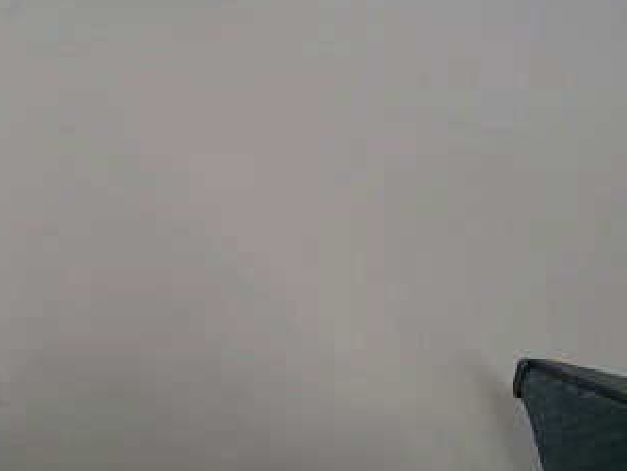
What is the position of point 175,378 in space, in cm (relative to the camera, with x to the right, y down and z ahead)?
(-1.9, 2.0, 10.9)

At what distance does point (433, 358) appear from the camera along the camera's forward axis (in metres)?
0.120

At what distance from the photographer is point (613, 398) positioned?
0.086m

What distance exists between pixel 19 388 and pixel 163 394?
0.77 inches

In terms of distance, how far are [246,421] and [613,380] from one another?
4.4cm

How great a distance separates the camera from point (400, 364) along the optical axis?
11.8cm

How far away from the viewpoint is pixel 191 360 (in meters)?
0.112

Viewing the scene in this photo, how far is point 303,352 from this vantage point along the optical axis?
0.384ft

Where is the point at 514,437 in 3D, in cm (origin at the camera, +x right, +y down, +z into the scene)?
(2.8, 2.8, 11.5)

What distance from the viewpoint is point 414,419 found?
111 mm

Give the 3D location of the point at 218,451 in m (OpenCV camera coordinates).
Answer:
(-0.012, 0.028, 0.101)

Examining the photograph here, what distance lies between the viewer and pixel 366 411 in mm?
111

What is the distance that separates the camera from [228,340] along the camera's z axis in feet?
0.381

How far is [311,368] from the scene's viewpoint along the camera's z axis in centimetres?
11.5
